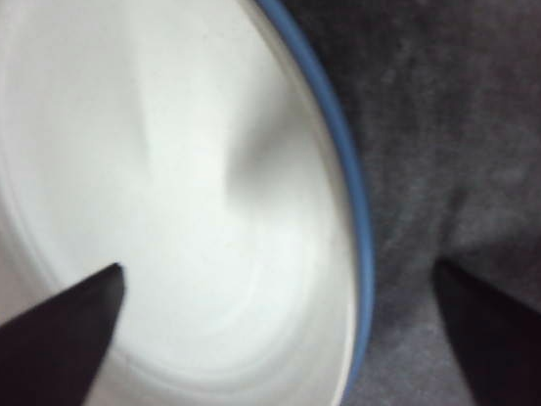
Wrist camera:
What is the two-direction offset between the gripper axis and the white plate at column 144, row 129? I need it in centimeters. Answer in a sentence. To center the white plate at column 144, row 129 on the tool axis, the gripper moves 5.0 centimeters to the left and 2.8 centimeters up.
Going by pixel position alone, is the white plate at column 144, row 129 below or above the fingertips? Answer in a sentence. The white plate at column 144, row 129 appears above the fingertips in the camera image.
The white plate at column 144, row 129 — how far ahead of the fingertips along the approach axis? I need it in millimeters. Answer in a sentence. Along where the gripper points, the separation between its tips and the white plate at column 144, row 129 is 51 millimeters.
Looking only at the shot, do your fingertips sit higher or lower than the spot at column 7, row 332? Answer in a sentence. The fingertips are higher in the shot.
